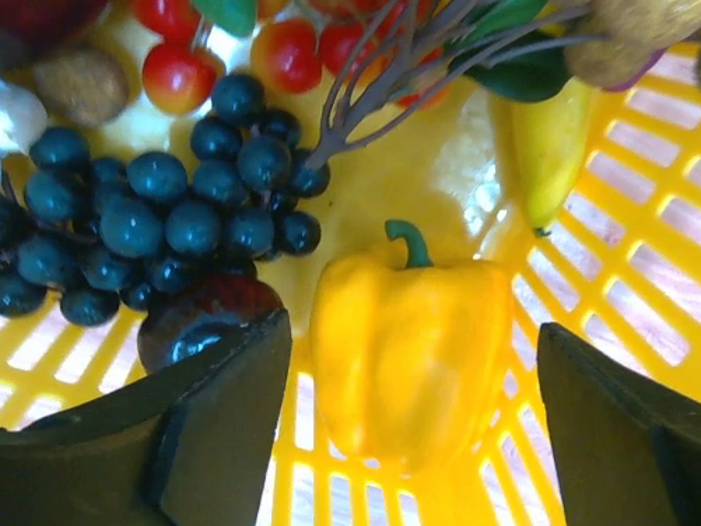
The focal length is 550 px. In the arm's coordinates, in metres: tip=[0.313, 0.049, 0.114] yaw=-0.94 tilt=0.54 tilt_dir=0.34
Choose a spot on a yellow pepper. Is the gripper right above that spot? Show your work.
Yellow pepper: pixel (410, 339)
Going straight down, the gripper lands at: (378, 227)
Offset right in the image ≈ 0.006 m
Offset up in the image ≈ -0.024 m
Image right, in the arm's axes = (cos(yaw), sin(yaw)) = (cos(-0.94), sin(-0.94)) = (0.590, -0.808)
Image up, in the arm's axes = (-sin(yaw), cos(yaw)) = (0.808, 0.590)
Move = offset right · image right + offset up · image up = 0.006 · (0.590, -0.808) + (-0.024) · (0.808, 0.590) = (-0.016, -0.019) m
New position = tip + move = (0.313, 0.049) + (-0.016, -0.019) = (0.297, 0.030) m
Length of the move = √((-0.016)² + (-0.019)²) = 0.025 m
Lined up (within 0.02 m)? 0.025 ≥ 0.02, so no
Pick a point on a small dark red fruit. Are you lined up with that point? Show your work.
Small dark red fruit: pixel (224, 302)
Going straight down, the gripper lands at: (378, 227)
Offset right in the image ≈ -0.055 m
Offset up in the image ≈ -0.006 m
Image right, in the arm's axes = (cos(yaw), sin(yaw)) = (cos(-0.94), sin(-0.94)) = (0.590, -0.808)
Image up, in the arm's axes = (-sin(yaw), cos(yaw)) = (0.808, 0.590)
Move = offset right · image right + offset up · image up = -0.055 · (0.590, -0.808) + (-0.006) · (0.808, 0.590) = (-0.037, 0.041) m
New position = tip + move = (0.313, 0.049) + (-0.037, 0.041) = (0.276, 0.090) m
Length of the move = √((-0.037)² + 0.041²) = 0.055 m
Lined up (within 0.02 m)? 0.055 ≥ 0.02, so no
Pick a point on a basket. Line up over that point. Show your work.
Basket: pixel (693, 258)
Going straight down, the gripper lands at: (378, 227)
Offset right in the image ≈ 0.086 m
Offset up in the image ≈ 0.015 m (as if seen from straight overhead; perspective puts the point's pixel below the landing spot)
Image right, in the arm's axes = (cos(yaw), sin(yaw)) = (cos(-0.94), sin(-0.94)) = (0.590, -0.808)
Image up, in the arm's axes = (-sin(yaw), cos(yaw)) = (0.808, 0.590)
Move = offset right · image right + offset up · image up = 0.086 · (0.590, -0.808) + 0.015 · (0.808, 0.590) = (0.063, -0.061) m
New position = tip + move = (0.313, 0.049) + (0.063, -0.061) = (0.376, -0.012) m
Length of the move = √(0.063² + (-0.061)²) = 0.088 m
Lined up to begin with (within 0.02 m)? 0.088 ≥ 0.02, so no
